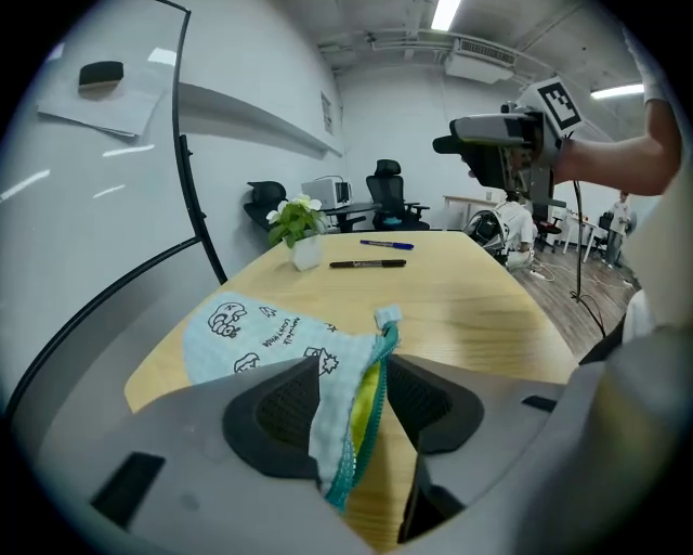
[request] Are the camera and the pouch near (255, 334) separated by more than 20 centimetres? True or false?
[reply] False
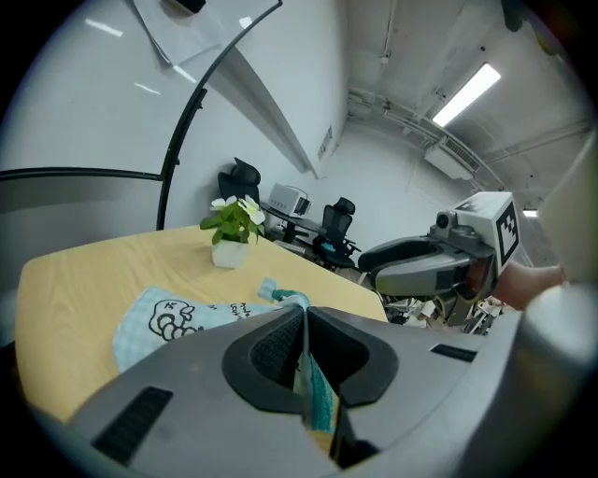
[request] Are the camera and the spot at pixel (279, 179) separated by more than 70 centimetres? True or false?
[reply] True
